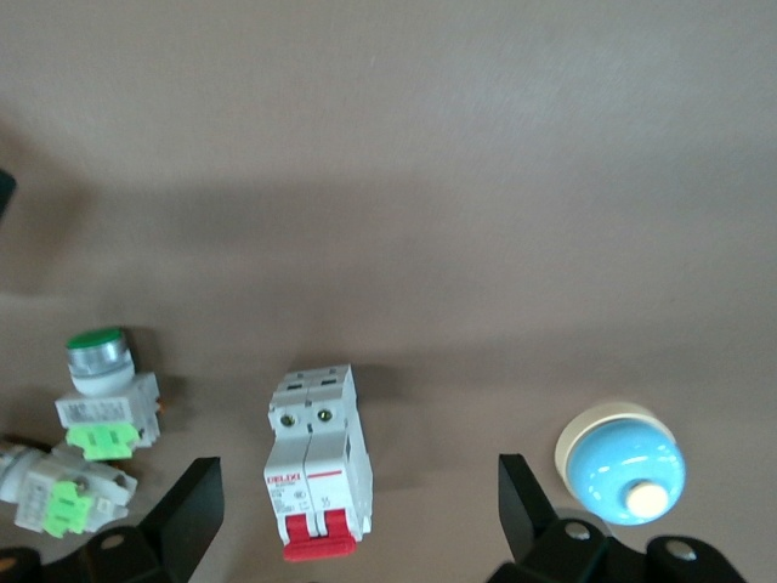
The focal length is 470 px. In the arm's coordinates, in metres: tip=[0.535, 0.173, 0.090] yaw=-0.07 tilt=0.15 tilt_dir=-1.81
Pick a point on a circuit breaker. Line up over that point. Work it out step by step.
Circuit breaker: pixel (315, 459)
Going straight down, the gripper lands at: (374, 356)
Offset right in the image ≈ -0.022 m
Offset up in the image ≈ -0.023 m
Image right, in the arm's axes = (cos(yaw), sin(yaw)) = (cos(-0.07), sin(-0.07)) = (0.998, -0.070)
Image up, in the arm's axes = (-sin(yaw), cos(yaw)) = (0.070, 0.998)
Move = offset right * image right + offset up * image up = -0.022 * (0.998, -0.070) + (-0.023) * (0.070, 0.998) = (-0.024, -0.021) m
Target = tip + move = (0.535, 0.173) + (-0.024, -0.021) = (0.511, 0.152) m
Distance to move = sqrt((-0.024)^2 + (-0.021)^2) = 0.032 m
Lined up before the move (within 0.02 m)? 0.032 >= 0.02, so no
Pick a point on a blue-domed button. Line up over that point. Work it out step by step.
Blue-domed button: pixel (619, 462)
Going straight down, the gripper lands at: (374, 356)
Offset right in the image ≈ 0.127 m
Offset up in the image ≈ -0.046 m
Image right, in the arm's axes = (cos(yaw), sin(yaw)) = (cos(-0.07), sin(-0.07)) = (0.998, -0.070)
Image up, in the arm's axes = (-sin(yaw), cos(yaw)) = (0.070, 0.998)
Move = offset right * image right + offset up * image up = 0.127 * (0.998, -0.070) + (-0.046) * (0.070, 0.998) = (0.124, -0.055) m
Target = tip + move = (0.535, 0.173) + (0.124, -0.055) = (0.659, 0.118) m
Distance to move = sqrt(0.124^2 + (-0.055)^2) = 0.136 m
Lined up before the move (within 0.02 m)? 0.136 >= 0.02, so no
